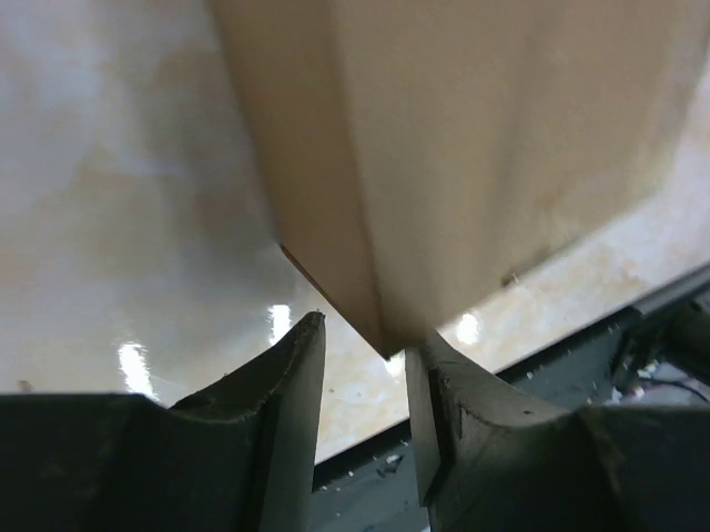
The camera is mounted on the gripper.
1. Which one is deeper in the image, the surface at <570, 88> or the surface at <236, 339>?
The surface at <236, 339>
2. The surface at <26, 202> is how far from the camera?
Around 0.096 metres
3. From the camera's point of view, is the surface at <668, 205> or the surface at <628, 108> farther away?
The surface at <668, 205>
